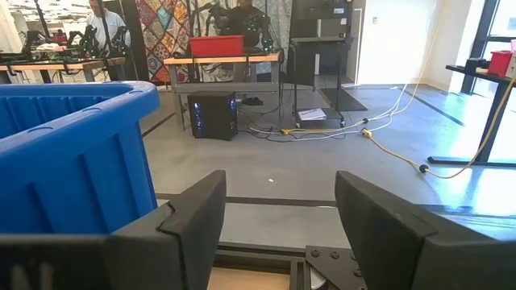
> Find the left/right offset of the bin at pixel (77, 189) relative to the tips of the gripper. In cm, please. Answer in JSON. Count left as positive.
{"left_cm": 11.0}
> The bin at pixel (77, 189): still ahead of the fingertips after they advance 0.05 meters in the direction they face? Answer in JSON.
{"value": false}
